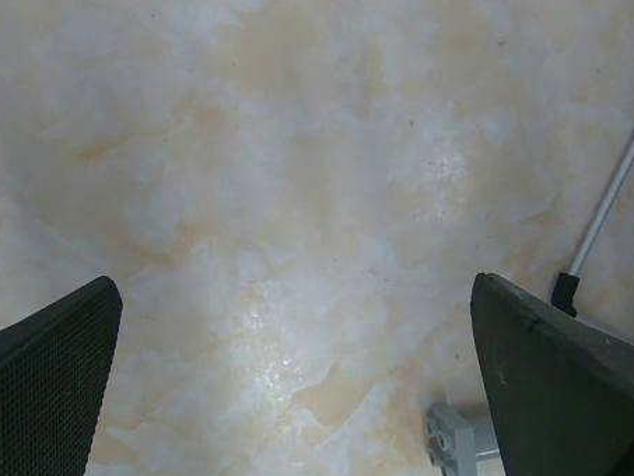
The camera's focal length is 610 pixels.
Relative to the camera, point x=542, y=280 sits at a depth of 32.8 cm.
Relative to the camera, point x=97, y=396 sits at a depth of 13.1 cm.
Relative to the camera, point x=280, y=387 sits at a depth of 30.7 cm.
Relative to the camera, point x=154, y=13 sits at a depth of 27.8 cm.
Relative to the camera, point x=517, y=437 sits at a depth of 12.1 cm.
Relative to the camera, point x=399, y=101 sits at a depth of 30.4 cm.
